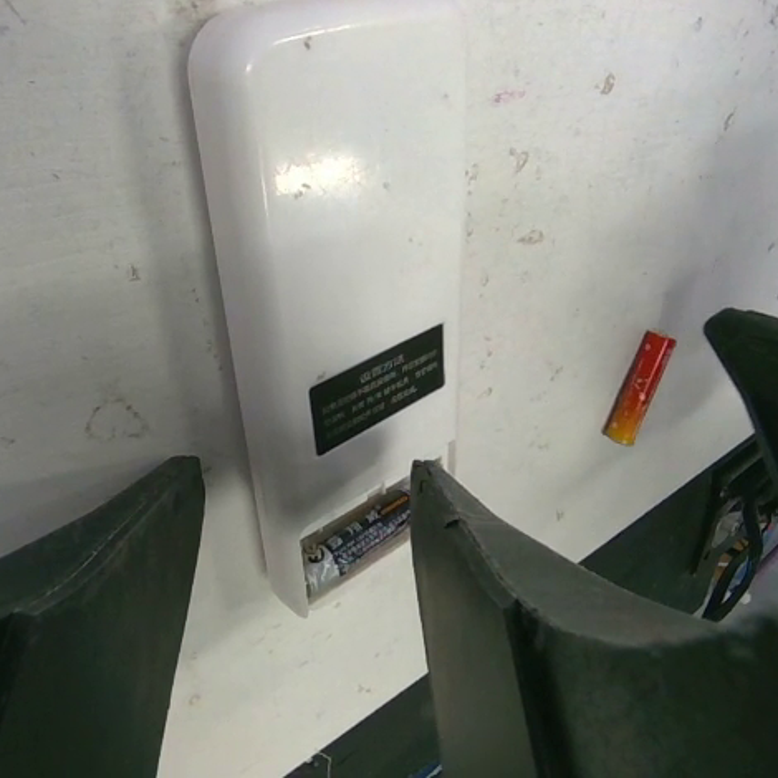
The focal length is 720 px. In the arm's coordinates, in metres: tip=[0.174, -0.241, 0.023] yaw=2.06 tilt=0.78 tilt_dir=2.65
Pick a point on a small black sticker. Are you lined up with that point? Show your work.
Small black sticker: at (358, 398)
Going straight down, the gripper lands at: (302, 470)
Offset right in the picture: about 0.014 m
Offset up in the picture: about 0.013 m
Picture right, in the arm's axes = (cos(yaw), sin(yaw)) = (cos(2.06), sin(2.06)) = (-0.470, 0.883)
Picture up, in the arm's axes = (-sin(yaw), cos(yaw)) = (-0.883, -0.470)
Move = offset right * picture right + offset up * picture up = 0.014 * (-0.470, 0.883) + 0.013 * (-0.883, -0.470) = (-0.018, 0.006) m
Target = tip + move = (0.174, -0.241) + (-0.018, 0.006) = (0.156, -0.235) m
Length of the move = sqrt((-0.018)^2 + 0.006^2) = 0.019 m
Lined up (within 0.02 m)? 0.019 < 0.02, so yes
